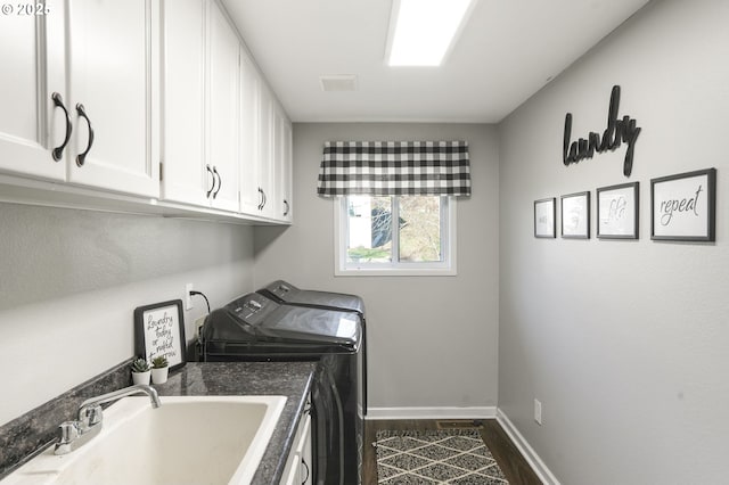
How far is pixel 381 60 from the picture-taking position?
85.4 inches

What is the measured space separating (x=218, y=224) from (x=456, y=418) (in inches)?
93.0

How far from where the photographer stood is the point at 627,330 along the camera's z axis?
1.80 metres

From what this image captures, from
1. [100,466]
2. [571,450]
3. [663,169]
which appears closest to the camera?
[100,466]

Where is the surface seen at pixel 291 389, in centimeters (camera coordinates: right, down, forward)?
(-26, 52, 153)

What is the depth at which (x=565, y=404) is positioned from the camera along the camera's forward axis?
232 cm

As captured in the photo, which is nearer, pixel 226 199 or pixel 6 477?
pixel 6 477

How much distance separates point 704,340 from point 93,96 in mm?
1823

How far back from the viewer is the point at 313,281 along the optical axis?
3.43 m

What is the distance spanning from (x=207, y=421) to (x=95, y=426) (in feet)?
1.12

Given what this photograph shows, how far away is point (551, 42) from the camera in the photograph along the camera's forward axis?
6.52 feet

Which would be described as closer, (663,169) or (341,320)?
(663,169)

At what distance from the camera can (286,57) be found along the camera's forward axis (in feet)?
7.01

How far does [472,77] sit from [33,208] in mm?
2140

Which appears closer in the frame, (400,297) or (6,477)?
(6,477)

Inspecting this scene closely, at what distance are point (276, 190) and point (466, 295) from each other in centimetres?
173

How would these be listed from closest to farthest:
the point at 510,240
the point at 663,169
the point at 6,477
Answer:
the point at 6,477, the point at 663,169, the point at 510,240

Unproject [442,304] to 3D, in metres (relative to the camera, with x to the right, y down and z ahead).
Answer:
(0.62, 0.50, 3.45)

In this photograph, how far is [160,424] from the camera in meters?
1.35

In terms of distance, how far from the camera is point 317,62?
2.20 m

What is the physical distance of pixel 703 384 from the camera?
1.41 m

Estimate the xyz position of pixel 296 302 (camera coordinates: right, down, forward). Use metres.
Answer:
(-0.43, 0.38, 2.73)

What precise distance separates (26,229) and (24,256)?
70mm
